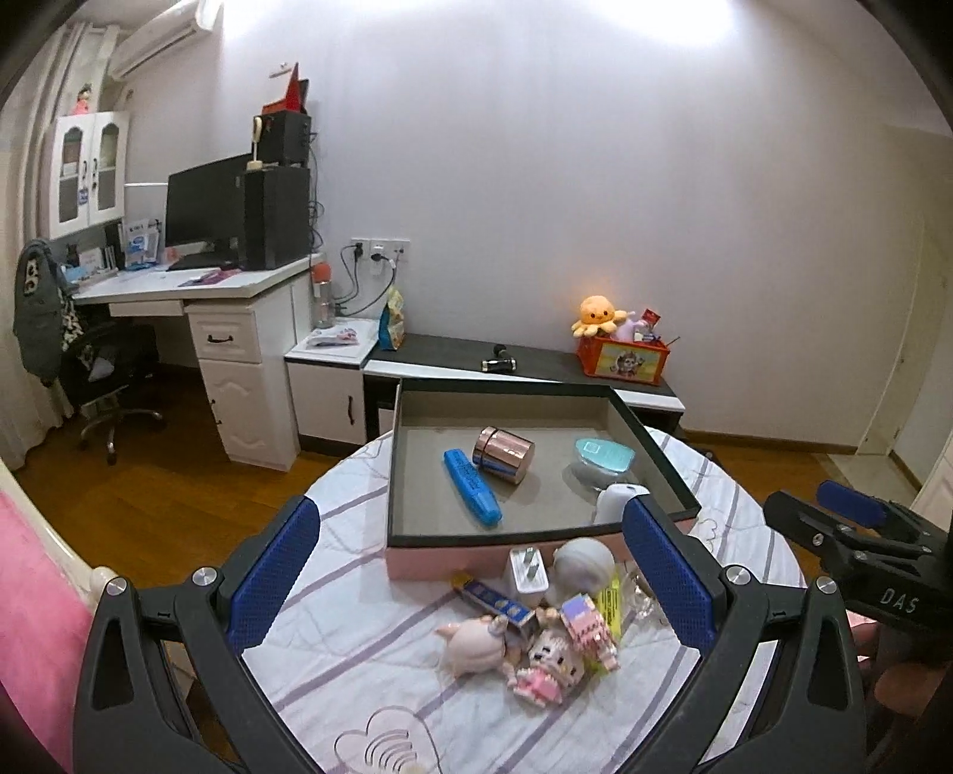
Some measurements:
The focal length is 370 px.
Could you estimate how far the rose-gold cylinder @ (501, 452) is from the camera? 355 millimetres.
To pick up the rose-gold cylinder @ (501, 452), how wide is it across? 56 millimetres.
